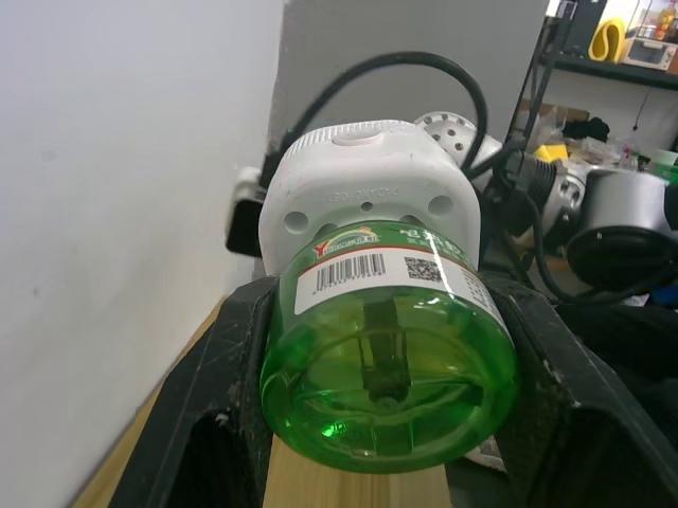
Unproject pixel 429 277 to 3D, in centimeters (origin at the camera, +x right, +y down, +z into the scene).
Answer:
(1.4, 0.4, 6.5)

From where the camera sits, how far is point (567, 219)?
0.906 feet

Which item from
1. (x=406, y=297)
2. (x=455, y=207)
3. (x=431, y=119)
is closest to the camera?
(x=406, y=297)

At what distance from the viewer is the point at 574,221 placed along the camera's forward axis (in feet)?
0.903

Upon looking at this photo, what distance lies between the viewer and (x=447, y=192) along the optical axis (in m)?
0.099

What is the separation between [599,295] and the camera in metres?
0.282

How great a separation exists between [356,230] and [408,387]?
3.0 centimetres

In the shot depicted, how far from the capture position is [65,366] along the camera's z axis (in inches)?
10.66

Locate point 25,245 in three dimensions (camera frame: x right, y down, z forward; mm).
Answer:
(-167, -4, 222)

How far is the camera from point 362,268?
0.219ft

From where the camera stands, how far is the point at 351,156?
0.103m

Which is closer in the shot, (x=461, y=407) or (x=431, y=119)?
(x=461, y=407)

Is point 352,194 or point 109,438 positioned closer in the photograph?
point 352,194

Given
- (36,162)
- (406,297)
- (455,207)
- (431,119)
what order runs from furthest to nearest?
(431,119), (36,162), (455,207), (406,297)

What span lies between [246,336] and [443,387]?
0.033 m

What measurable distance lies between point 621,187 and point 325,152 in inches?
9.53

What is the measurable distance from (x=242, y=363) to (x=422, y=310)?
0.028 m

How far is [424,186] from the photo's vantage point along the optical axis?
10.0 cm

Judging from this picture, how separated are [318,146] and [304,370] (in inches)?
2.62

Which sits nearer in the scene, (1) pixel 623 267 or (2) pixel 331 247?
(2) pixel 331 247

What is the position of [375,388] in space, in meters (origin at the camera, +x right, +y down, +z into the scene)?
(0.006, 0.022, 0.068)

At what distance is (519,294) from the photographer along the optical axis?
0.255 feet
